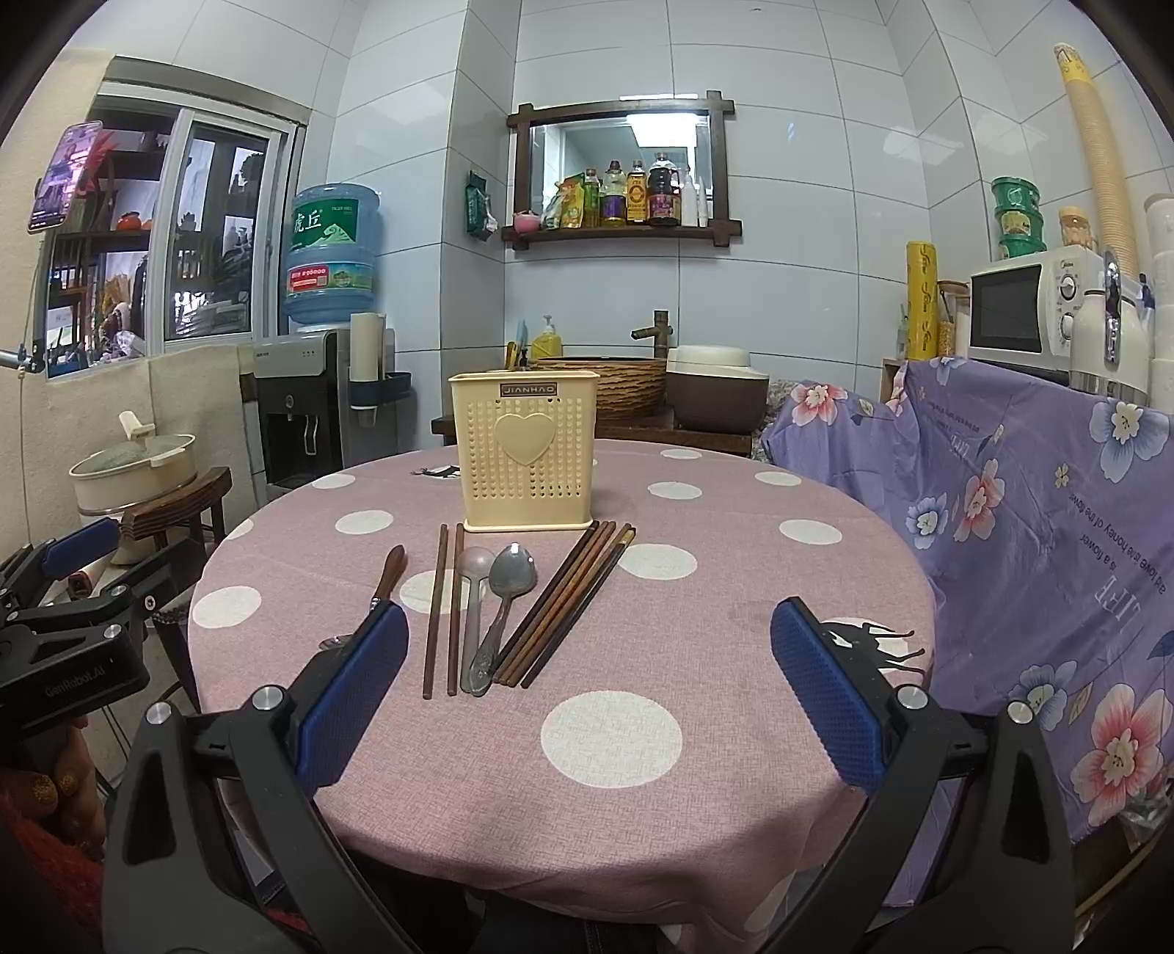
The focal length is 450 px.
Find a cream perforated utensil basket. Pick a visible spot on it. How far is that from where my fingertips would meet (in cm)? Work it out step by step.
Where the fingertips would meet: pixel (592, 597), depth ≈ 12.9 cm
Cream perforated utensil basket: pixel (523, 425), depth ≈ 41.8 cm
Forward = object depth - fingertip depth = 41.8 - 12.9 = 28.9 cm
Right of the fingertips ≈ -6.2 cm
Down from the fingertips ≈ -8.1 cm
Straight-line distance = sqrt(forward^2 + right^2 + down^2) = sqrt(28.9^2 + (-6.2)^2 + (-8.1)^2) = 30.6 cm
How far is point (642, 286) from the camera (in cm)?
134.1
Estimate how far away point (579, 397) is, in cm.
41.6
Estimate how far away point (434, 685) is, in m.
0.231
